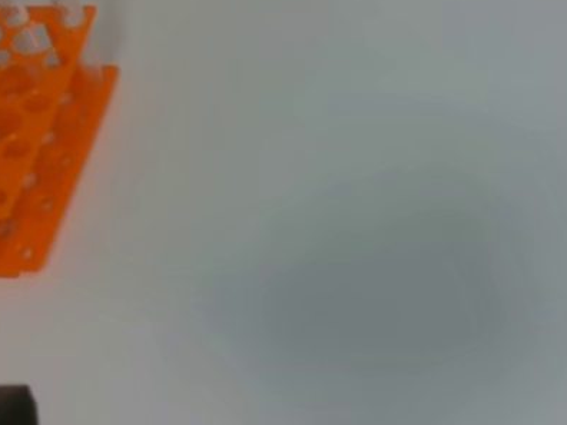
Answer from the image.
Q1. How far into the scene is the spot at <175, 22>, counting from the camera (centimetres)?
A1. 60.6 centimetres

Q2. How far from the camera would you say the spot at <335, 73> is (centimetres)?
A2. 55.4 centimetres

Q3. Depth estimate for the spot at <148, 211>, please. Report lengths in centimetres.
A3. 49.3 centimetres

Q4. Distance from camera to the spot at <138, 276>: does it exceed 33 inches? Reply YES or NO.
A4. NO

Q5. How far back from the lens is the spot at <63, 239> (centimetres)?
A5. 48.6 centimetres

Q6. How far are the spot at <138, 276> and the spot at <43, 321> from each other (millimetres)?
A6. 51 millimetres

